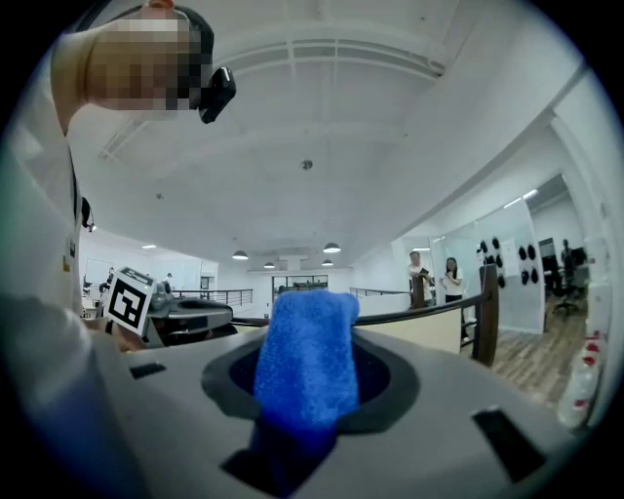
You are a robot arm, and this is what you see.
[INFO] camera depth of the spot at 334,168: 2.8 meters
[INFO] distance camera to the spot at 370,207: 3.9 meters
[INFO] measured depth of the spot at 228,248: 5.3 meters
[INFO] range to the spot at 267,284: 7.2 meters
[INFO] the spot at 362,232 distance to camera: 4.8 meters
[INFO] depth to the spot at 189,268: 5.2 meters
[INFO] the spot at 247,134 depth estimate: 1.9 meters
